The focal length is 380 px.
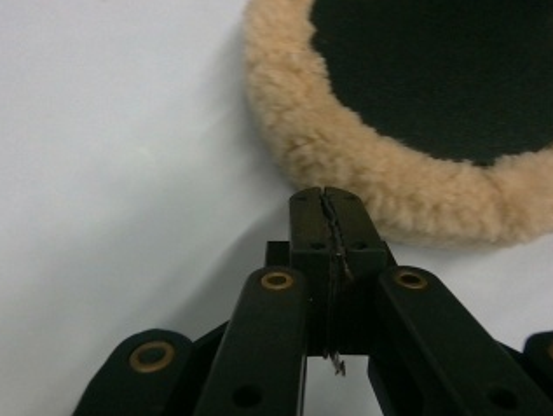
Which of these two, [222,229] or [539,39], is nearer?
[222,229]

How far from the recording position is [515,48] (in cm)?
14.5

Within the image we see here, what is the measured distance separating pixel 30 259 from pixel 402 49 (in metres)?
0.14

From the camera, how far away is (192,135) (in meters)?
0.13

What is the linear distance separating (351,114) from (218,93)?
0.167 feet

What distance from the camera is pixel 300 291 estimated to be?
2.71 inches

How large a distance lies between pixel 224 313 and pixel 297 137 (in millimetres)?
56

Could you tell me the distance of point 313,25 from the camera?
0.453ft

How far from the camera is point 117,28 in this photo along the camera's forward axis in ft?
0.49

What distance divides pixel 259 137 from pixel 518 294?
9.9 centimetres

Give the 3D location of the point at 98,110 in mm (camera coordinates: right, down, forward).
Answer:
(-63, -34, 136)

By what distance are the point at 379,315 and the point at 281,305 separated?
0.02 metres

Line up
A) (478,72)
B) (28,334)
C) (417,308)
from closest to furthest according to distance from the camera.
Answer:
(417,308) → (28,334) → (478,72)

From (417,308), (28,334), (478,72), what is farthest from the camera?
(478,72)

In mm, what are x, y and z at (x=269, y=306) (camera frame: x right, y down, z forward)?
(-1, 17, 65)

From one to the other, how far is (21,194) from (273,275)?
0.10 meters

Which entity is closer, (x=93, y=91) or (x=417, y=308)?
(x=417, y=308)

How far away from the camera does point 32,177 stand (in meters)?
0.13

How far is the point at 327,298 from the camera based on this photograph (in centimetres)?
7.8

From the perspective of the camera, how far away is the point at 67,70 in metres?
0.14

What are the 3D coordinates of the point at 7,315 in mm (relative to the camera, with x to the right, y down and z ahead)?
(-77, 31, 110)

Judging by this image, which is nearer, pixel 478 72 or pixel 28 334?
pixel 28 334

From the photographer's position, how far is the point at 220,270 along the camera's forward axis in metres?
0.12
